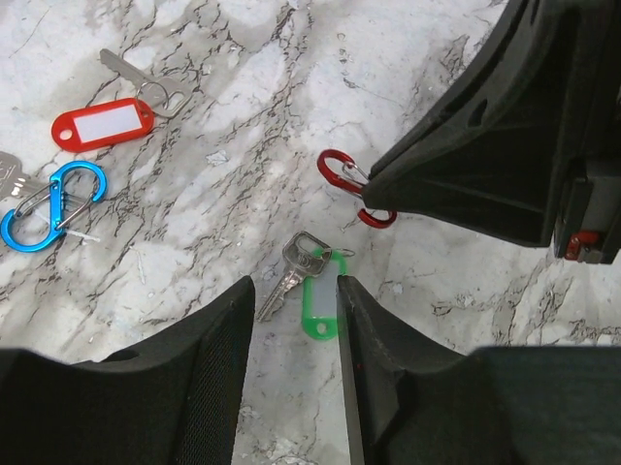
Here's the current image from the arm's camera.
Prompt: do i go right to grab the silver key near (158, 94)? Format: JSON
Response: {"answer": false}

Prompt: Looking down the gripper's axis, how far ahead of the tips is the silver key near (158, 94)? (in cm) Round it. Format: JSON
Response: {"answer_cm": 11}

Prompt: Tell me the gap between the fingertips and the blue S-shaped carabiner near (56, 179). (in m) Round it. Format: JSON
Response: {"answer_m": 0.12}

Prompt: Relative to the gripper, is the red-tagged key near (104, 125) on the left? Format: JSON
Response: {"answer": true}

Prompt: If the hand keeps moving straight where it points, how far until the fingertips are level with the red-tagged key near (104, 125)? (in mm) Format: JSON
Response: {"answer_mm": 87}

